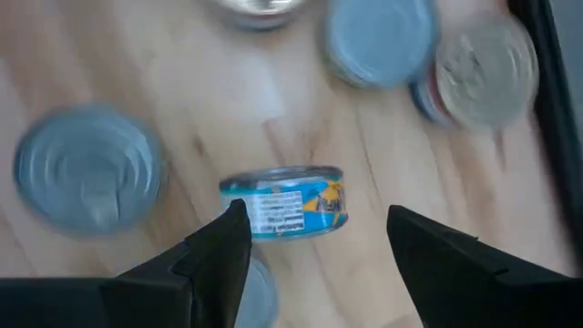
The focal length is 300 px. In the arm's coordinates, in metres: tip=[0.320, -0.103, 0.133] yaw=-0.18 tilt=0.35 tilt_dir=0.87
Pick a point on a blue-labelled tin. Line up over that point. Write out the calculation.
Blue-labelled tin: at (284, 216)
Spot straight below the gripper: (300, 196)
Gap right in the image ≈ -0.008 m
Gap up in the image ≈ -0.011 m
Image right, in the arm's axes = (cos(yaw), sin(yaw)) = (cos(-0.18), sin(-0.18)) = (0.984, -0.179)
Image up, in the arm's axes = (-sin(yaw), cos(yaw)) = (0.179, 0.984)
Move = gap right × image right + gap up × image up = -0.008 × (0.984, -0.179) + (-0.011) × (0.179, 0.984) = (-0.010, -0.009) m
Target = tip + move = (0.320, -0.103) + (-0.010, -0.009) = (0.310, -0.112) m
Length of the move = √((-0.010)² + (-0.009)²) = 0.013 m
Already lined up (within 0.02 m)? 0.013 < 0.02, so yes
